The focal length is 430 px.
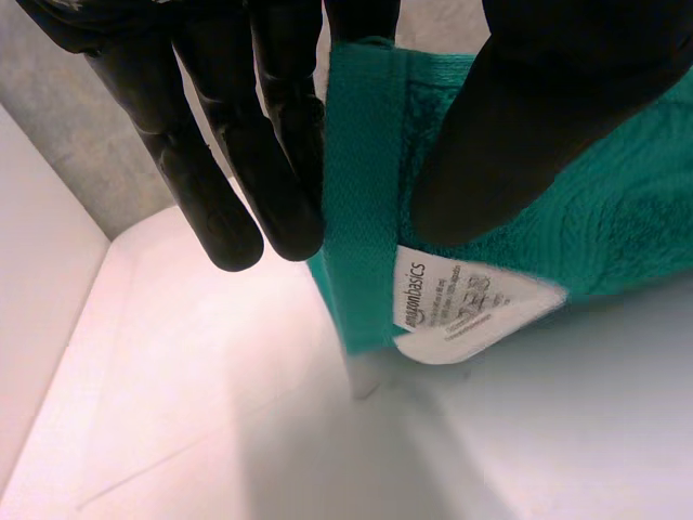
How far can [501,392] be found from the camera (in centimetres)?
23.0

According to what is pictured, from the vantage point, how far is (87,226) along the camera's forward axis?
2.092 feet

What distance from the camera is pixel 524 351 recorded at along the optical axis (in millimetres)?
244

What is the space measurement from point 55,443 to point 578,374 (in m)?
0.37

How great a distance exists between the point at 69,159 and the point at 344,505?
666mm

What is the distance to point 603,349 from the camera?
0.759 ft

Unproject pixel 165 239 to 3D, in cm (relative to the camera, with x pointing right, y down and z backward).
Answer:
(-25.9, -3.4, -60.1)

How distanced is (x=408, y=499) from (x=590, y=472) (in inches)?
3.25

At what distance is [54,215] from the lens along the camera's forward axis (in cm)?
56.6

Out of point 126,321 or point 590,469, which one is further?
point 126,321

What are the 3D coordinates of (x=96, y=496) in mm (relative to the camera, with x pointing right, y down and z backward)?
(-158, 147, -266)

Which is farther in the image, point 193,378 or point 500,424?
point 193,378

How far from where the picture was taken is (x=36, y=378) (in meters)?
0.39

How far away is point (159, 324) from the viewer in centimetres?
41.2

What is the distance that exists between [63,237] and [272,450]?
47.3 centimetres

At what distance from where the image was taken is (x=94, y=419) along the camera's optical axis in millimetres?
328

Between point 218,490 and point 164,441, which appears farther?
point 164,441
